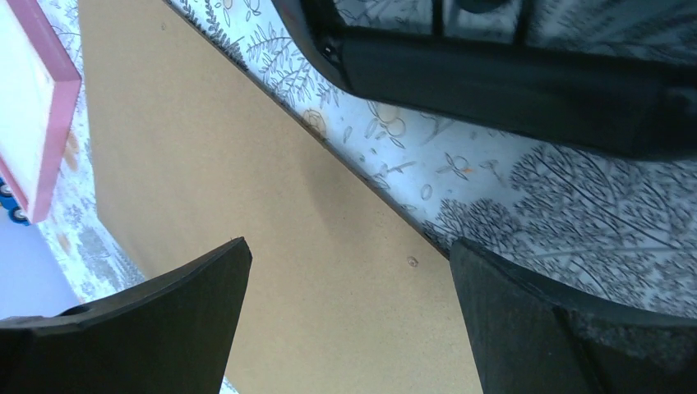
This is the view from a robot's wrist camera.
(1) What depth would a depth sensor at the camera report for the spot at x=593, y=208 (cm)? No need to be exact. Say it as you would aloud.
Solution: twelve centimetres
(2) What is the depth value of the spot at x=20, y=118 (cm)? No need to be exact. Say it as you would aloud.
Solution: forty-six centimetres
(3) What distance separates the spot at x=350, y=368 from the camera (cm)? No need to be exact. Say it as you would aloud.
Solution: twenty-three centimetres
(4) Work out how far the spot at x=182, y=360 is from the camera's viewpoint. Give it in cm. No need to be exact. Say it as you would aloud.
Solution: nine centimetres
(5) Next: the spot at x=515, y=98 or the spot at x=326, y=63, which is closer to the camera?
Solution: the spot at x=515, y=98
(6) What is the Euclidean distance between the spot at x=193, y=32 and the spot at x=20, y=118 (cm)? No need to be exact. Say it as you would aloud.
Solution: forty-four centimetres
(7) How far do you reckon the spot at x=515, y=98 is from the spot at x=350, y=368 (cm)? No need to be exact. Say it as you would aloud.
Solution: twenty centimetres
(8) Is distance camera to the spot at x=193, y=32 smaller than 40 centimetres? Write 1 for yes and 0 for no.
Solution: 1
